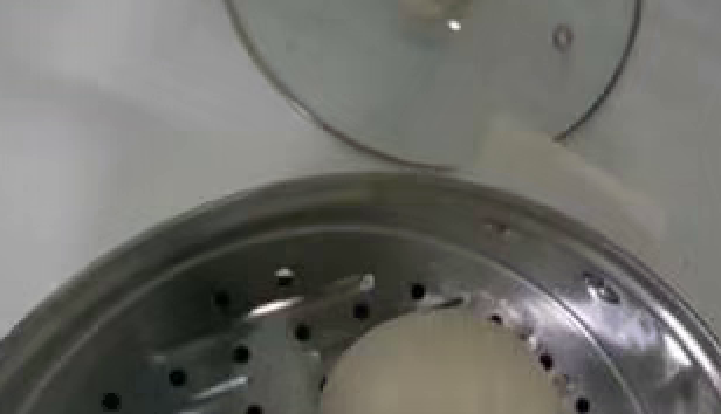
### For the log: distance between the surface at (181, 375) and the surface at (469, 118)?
About 26.2 cm.

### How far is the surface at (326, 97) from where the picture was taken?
About 46.7 cm.

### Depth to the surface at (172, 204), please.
About 44.0 cm.

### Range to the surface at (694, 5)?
About 52.9 cm.

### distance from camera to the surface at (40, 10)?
About 44.9 cm.

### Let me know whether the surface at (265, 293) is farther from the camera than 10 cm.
Yes.

